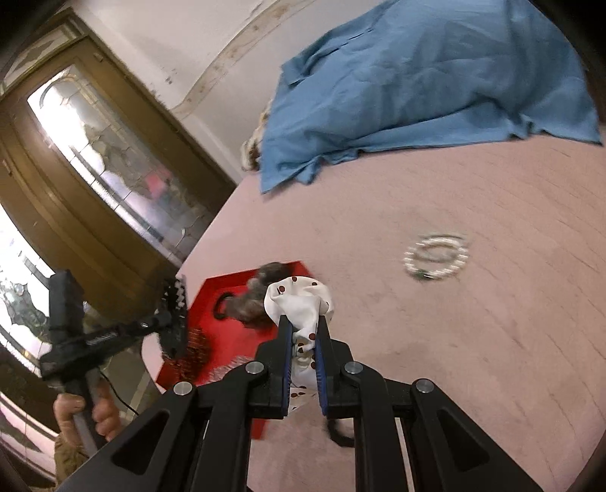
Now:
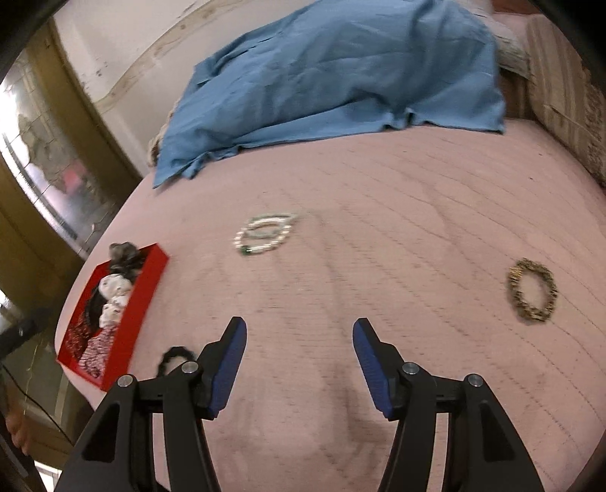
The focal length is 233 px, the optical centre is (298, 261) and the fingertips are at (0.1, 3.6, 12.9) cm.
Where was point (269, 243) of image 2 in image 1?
[448, 268]
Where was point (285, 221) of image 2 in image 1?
[459, 243]
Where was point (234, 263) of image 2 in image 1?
[410, 290]
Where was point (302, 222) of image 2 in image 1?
[474, 245]
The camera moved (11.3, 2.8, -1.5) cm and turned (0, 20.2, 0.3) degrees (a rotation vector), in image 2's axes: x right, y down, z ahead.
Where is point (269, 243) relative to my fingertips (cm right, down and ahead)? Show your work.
Same point in image 1: (448, 268)
Lens distortion: too large to triangulate
Depth by eye ≈ 27.5 cm
Right of the camera = (x - centre x) · depth / focal length = (269 - 298) · 27.5 / 233 = -3.4 cm
Down from the camera = (y - centre y) · depth / focal length = (243 - 261) · 27.5 / 233 = -2.1 cm
Offset = (right, down, depth) - fingertips = (-3.4, -2.1, 27.5) - (0.1, 3.6, 12.9) = (-3.5, -5.7, 14.6) cm
Between the fingers? no
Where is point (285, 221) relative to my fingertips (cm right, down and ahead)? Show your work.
Same point in image 1: (459, 243)
Lens distortion: too large to triangulate
Depth by eye ≈ 29.1 cm
Right of the camera = (x - centre x) · depth / focal length = (285 - 298) · 29.1 / 233 = -1.6 cm
Down from the camera = (y - centre y) · depth / focal length = (221 - 261) · 29.1 / 233 = -5.0 cm
Offset = (right, down, depth) - fingertips = (-1.6, -5.0, 29.1) - (0.1, 3.6, 12.9) = (-1.7, -8.6, 16.2) cm
Between the fingers? no
